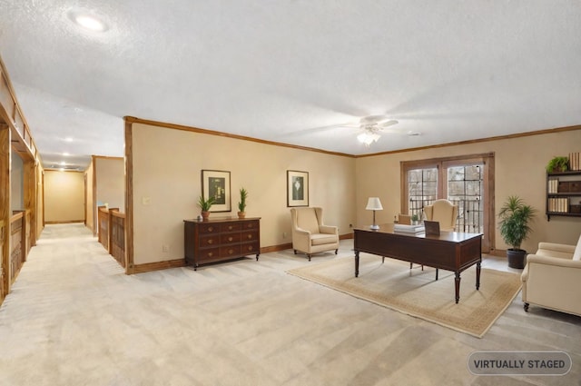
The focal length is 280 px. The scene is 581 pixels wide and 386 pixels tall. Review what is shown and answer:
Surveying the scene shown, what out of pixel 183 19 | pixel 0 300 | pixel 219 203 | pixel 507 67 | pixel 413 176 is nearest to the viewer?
pixel 183 19

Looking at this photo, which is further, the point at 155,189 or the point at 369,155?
the point at 369,155

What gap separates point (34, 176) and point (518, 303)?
379 inches

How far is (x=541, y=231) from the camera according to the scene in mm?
5051

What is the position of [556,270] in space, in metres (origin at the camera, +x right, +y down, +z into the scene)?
(2.61, 0.76, 2.77)

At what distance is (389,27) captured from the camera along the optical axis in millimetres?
2021

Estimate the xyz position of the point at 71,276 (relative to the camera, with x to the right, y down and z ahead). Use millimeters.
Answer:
(-3353, 1277, 4312)

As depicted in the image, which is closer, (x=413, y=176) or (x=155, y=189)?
(x=155, y=189)

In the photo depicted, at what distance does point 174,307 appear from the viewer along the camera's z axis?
311 cm

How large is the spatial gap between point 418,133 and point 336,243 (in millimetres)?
2630

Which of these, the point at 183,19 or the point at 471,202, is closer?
the point at 183,19

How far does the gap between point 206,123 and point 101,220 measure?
4482mm

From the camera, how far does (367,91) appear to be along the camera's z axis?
321cm

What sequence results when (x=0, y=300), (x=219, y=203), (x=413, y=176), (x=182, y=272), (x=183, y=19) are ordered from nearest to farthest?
(x=183, y=19)
(x=0, y=300)
(x=182, y=272)
(x=219, y=203)
(x=413, y=176)

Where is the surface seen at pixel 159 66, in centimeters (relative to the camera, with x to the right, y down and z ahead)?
(-122, -118, 263)

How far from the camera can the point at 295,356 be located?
85.6 inches

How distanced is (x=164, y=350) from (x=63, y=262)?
4302 millimetres

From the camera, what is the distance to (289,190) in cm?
649

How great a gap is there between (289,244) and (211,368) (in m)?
4.46

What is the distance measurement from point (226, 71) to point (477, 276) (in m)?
3.83

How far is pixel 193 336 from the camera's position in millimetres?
2482

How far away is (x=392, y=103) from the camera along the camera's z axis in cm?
362

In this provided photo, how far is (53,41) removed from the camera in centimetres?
220
